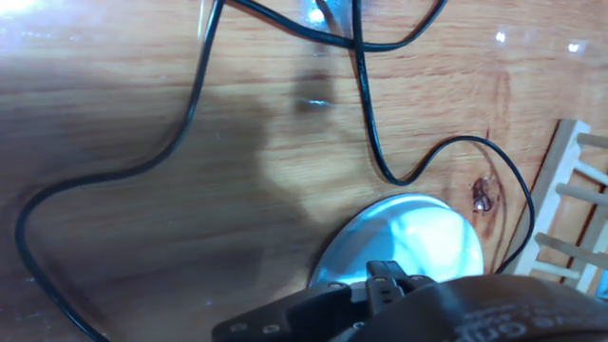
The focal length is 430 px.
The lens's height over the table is 21 cm.
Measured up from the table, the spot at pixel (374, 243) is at 2 cm.
